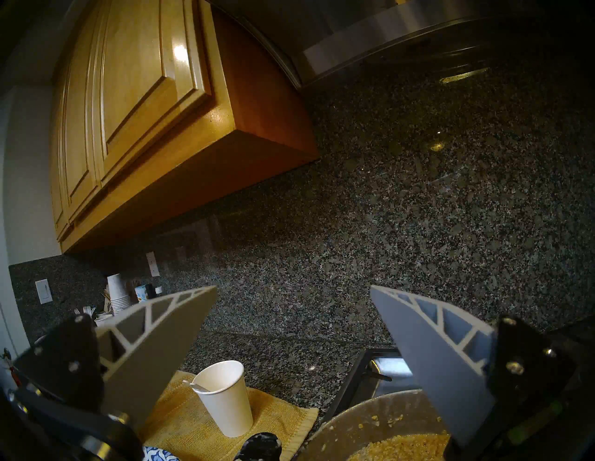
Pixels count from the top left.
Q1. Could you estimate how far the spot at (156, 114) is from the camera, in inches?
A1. About 12.9 in.

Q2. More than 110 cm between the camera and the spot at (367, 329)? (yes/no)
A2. No.

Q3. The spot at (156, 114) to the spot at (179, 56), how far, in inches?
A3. About 3.8 in.

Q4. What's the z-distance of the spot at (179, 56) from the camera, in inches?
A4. About 11.3 in.

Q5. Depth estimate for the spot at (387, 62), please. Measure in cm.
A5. About 39.8 cm.

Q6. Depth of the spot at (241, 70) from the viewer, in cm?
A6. About 31.4 cm.

